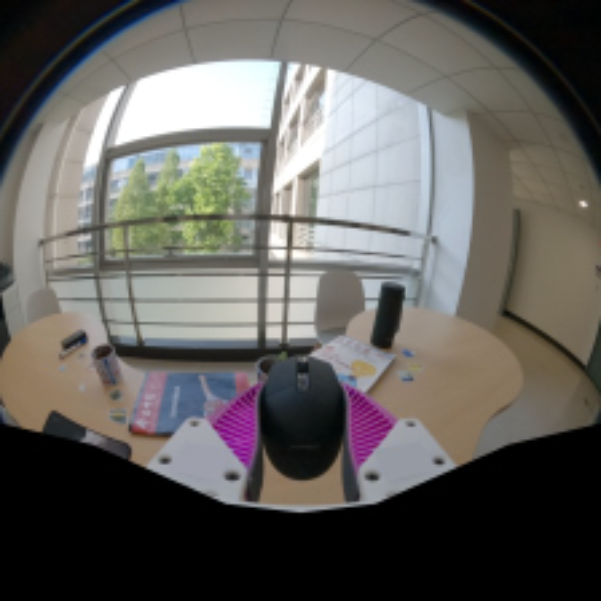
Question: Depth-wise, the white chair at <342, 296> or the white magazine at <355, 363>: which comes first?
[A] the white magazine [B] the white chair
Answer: [A] the white magazine

